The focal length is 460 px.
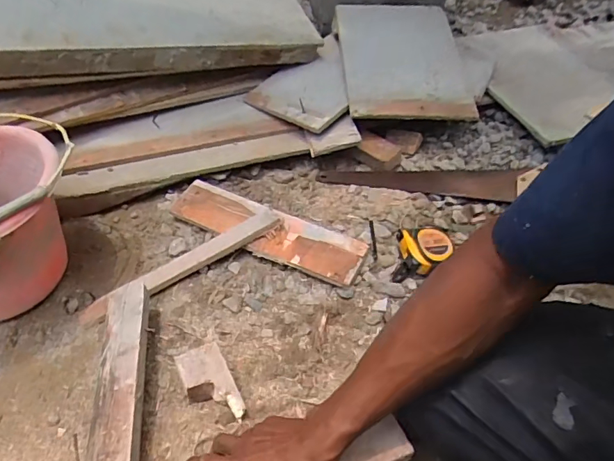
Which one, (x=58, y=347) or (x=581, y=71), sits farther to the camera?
(x=581, y=71)

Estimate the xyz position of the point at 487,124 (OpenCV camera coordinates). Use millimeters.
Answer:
(385, -227, 1022)

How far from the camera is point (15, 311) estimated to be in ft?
2.14

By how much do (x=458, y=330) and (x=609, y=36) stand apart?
1190 mm

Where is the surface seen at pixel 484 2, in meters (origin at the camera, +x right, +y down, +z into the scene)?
(0.574, -0.743, 1.547)

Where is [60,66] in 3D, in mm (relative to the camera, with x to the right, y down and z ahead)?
(-430, -285, 765)

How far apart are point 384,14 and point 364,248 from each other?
2.138 ft

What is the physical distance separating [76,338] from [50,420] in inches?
4.71

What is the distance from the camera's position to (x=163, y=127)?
3.036ft

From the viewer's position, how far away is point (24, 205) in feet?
1.75

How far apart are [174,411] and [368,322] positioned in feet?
0.99

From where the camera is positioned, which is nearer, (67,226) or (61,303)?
(61,303)

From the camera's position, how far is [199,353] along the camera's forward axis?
60.2 centimetres

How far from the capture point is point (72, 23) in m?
0.86

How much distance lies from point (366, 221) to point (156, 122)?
47.5 cm

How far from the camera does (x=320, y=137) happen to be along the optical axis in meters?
0.91

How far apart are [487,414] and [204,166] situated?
2.178ft

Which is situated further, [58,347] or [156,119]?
[156,119]

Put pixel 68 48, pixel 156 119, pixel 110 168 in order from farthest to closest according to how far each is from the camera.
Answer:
pixel 156 119 > pixel 110 168 > pixel 68 48

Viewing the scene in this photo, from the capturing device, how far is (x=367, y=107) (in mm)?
929

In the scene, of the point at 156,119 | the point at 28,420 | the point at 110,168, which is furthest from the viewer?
the point at 156,119

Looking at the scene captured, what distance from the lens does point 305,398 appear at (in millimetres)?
600

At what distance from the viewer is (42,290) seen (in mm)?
652
